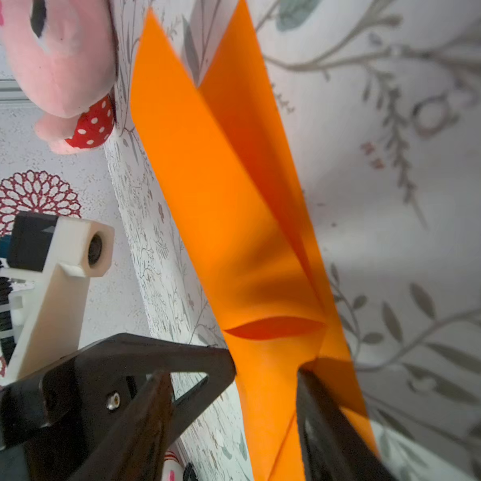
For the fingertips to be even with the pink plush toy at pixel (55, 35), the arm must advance 6.7 in.
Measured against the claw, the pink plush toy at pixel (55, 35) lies left.
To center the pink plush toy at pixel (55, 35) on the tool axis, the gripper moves 4.9 in left and 4.7 in up.
